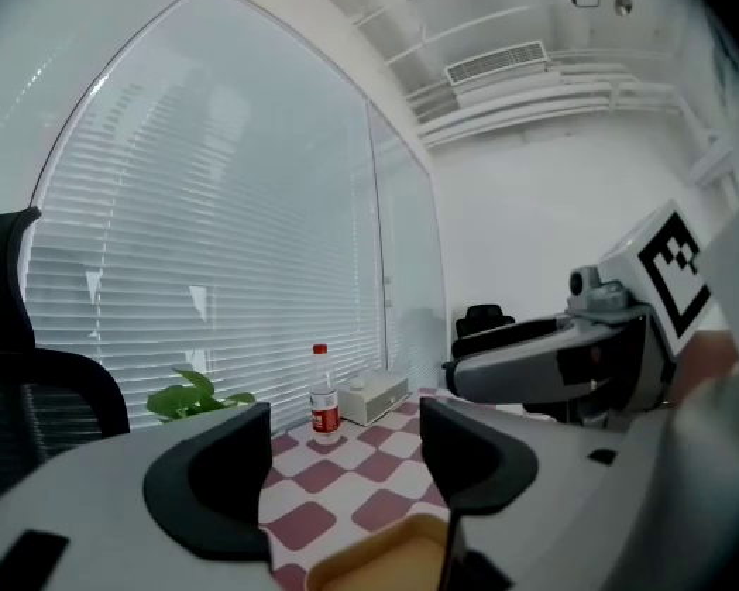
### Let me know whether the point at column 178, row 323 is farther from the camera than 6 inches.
Yes.

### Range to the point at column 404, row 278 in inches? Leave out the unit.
45.1

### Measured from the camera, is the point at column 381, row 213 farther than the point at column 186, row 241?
Yes.

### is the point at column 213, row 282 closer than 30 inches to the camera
Yes.

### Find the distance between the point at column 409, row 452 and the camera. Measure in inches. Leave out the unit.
14.6

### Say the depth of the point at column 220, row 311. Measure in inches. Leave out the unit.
15.6

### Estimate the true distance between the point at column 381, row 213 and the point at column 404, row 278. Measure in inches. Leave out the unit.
14.1

